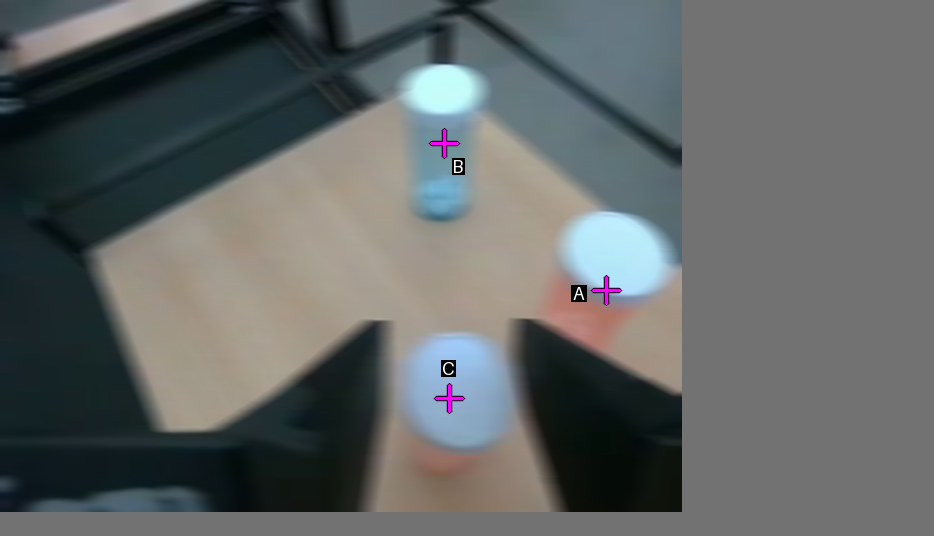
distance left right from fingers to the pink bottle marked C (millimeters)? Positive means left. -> 1
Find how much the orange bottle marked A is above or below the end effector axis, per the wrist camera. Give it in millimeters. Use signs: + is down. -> -8
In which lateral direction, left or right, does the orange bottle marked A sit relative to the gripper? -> right
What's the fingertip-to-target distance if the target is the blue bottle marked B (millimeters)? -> 81
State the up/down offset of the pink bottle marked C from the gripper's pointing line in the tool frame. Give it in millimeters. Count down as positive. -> 9
